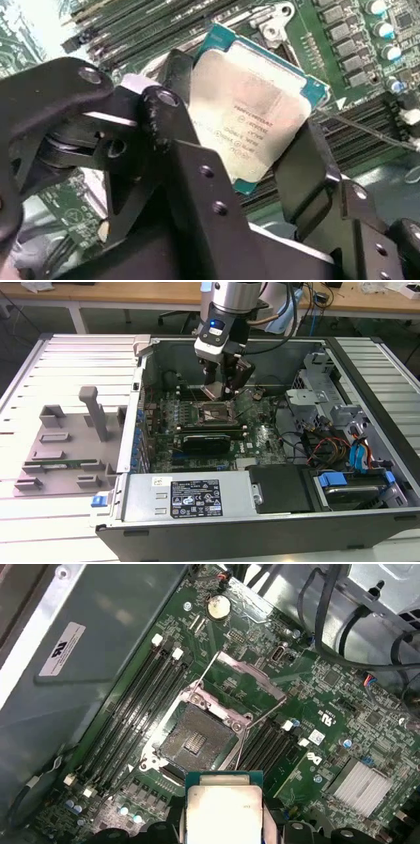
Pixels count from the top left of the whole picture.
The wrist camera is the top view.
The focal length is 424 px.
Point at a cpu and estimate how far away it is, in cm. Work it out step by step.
Position in the image: (251, 115)
Opposite edges: (193, 64), (288, 143)
Span in the image = √((288 − 193)² + (143 − 64)²) = 124 px
Actual span ≈ 4.4 cm
Distance = focal length × actual span / span in the image = 424 × 4.4 / 124 = 15.0 cm
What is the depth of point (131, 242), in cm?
7.3
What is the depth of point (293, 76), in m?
0.14
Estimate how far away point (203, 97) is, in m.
0.14
